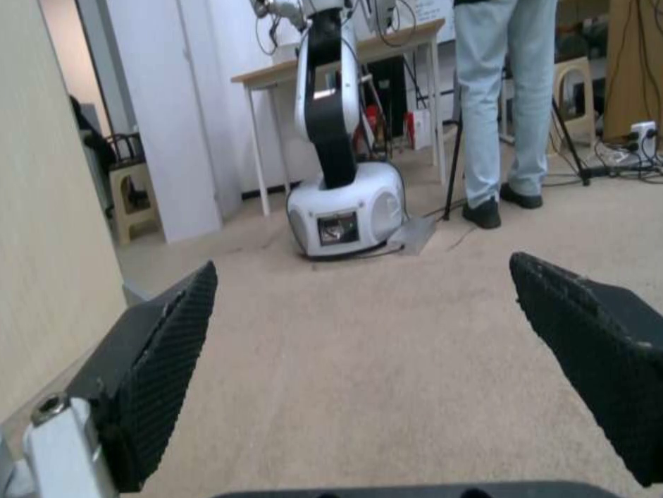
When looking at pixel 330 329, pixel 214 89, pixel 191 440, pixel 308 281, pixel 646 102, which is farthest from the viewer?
pixel 214 89

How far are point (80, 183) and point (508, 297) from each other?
1.511 metres

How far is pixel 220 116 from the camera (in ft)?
8.267

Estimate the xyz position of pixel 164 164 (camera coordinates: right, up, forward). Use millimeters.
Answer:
(-1045, 395, 2148)

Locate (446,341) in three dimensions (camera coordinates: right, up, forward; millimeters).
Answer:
(299, -181, 891)

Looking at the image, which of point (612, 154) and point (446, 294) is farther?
point (612, 154)

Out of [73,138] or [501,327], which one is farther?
[73,138]

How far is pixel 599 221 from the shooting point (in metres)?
1.272

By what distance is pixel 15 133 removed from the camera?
111.7cm

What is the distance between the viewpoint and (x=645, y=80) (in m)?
1.750

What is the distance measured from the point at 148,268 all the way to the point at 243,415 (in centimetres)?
135.8

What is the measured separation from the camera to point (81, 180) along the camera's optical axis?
1284mm

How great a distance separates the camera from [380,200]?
1.440m

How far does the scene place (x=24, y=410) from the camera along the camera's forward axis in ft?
3.343

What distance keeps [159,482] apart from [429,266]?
0.955 meters

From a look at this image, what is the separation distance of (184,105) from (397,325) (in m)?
1.770

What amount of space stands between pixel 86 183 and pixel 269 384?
3.186 feet

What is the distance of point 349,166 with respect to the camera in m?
1.517

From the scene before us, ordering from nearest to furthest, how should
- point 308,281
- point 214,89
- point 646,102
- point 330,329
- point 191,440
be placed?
point 191,440, point 330,329, point 308,281, point 646,102, point 214,89

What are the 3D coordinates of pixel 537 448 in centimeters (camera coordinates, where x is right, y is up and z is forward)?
(36.3, -26.4, 59.7)

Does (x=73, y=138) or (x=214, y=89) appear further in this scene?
(x=214, y=89)

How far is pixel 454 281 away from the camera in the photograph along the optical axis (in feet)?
3.716

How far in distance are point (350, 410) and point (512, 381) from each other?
1.162 ft
